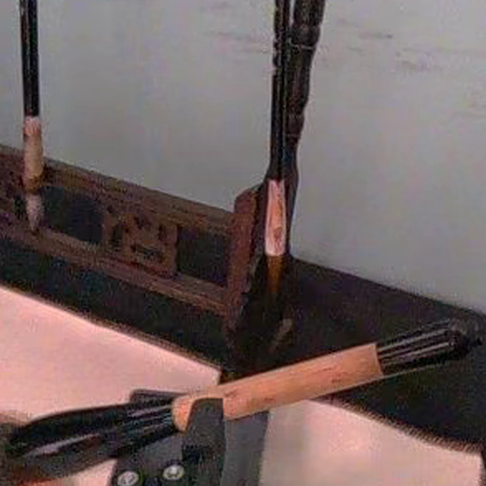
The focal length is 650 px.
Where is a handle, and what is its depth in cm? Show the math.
Location: (445, 341)
Edges: (175, 418), (477, 332)
Size in the image = √((477 - 175)² + (418 - 332)²) = 314 px
Real size ≈ 11.6 cm
Depth = focal length · real size / size in the image = 650 · 11.6 / 314 = 24.0 cm
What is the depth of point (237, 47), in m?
0.468
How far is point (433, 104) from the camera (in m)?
0.439
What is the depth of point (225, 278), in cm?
36.0
